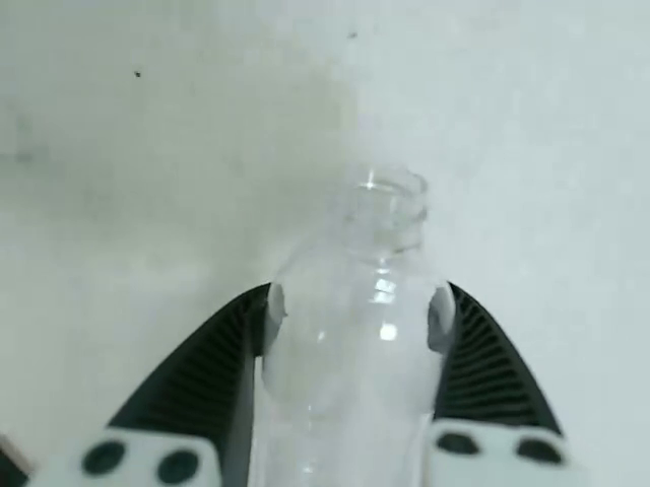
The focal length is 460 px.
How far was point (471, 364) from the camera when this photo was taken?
0.327 ft

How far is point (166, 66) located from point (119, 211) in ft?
0.138

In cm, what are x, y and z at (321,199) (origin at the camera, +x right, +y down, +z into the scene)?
(0.1, -1.1, 13.2)

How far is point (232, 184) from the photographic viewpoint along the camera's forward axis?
12.9cm

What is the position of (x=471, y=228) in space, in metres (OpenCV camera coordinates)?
(0.046, -0.003, 0.139)

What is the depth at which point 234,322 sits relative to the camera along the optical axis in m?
0.114

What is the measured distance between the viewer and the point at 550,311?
0.152 metres

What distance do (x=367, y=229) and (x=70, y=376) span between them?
10.8cm

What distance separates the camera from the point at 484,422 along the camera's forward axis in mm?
84

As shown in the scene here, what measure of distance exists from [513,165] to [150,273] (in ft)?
0.363

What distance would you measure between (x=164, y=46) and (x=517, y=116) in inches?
3.71

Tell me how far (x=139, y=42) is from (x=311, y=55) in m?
0.042

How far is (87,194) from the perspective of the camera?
12.7 centimetres

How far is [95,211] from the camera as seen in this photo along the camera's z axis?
129 millimetres

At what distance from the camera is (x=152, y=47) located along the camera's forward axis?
11.3 centimetres

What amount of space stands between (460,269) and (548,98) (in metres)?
0.054

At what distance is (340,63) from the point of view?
0.388ft

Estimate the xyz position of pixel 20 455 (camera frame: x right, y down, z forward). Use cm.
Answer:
(-10.6, 7.7, 16.2)
